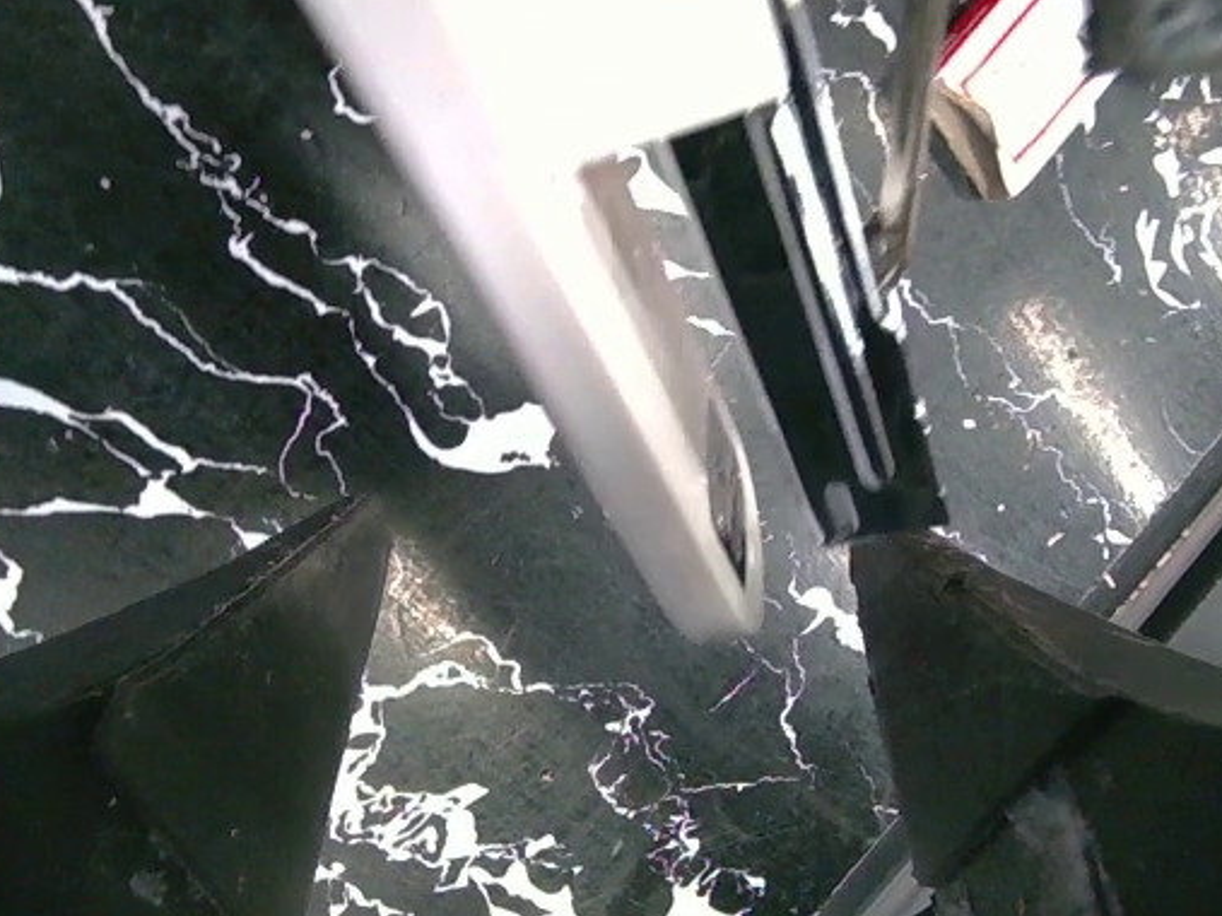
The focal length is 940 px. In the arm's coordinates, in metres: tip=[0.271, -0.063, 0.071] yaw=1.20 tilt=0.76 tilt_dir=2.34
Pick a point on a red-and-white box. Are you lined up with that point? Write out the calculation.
Red-and-white box: at (1015, 87)
Where the gripper would land, going straight down: (509, 440)
Gap right in the picture ≈ 0.122 m
Gap up in the picture ≈ 0.081 m
Picture right, in the arm's axes = (cos(yaw), sin(yaw)) = (cos(1.20), sin(1.20)) = (0.362, 0.932)
Picture up, in the arm's axes = (-sin(yaw), cos(yaw)) = (-0.932, 0.362)
Move = gap right * picture right + gap up * picture up = 0.122 * (0.362, 0.932) + 0.081 * (-0.932, 0.362) = (-0.031, 0.143) m
Goal = tip + move = (0.271, -0.063) + (-0.031, 0.143) = (0.240, 0.080) m
Distance to move = sqrt((-0.031)^2 + 0.143^2) = 0.146 m
Lined up (within 0.02 m)? 0.146 >= 0.02, so no
